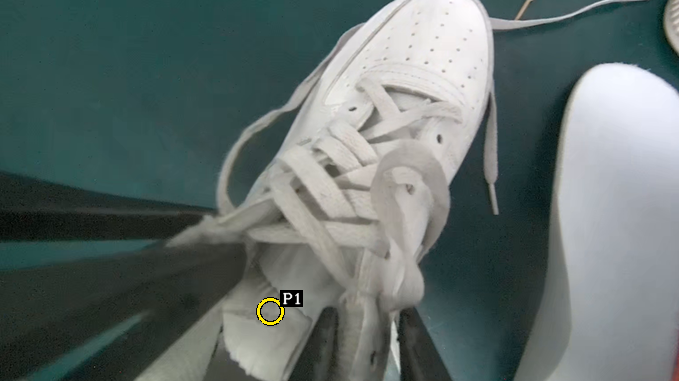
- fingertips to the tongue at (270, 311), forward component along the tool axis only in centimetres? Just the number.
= 1
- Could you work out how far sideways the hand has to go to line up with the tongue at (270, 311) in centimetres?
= left: 4
